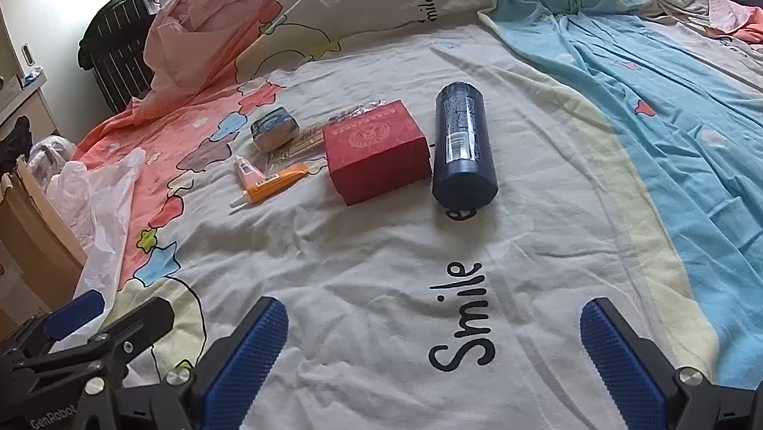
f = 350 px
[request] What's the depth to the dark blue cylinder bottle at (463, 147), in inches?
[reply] ~9.2 inches
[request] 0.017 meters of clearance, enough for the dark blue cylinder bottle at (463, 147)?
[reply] no
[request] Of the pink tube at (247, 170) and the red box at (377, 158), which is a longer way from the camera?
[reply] the pink tube
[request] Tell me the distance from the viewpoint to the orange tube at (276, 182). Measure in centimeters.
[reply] ~27.5 centimeters
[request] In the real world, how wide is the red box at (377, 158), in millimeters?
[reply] ~69 millimeters
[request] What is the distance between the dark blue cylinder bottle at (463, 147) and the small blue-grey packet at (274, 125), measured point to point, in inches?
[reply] ~7.7 inches
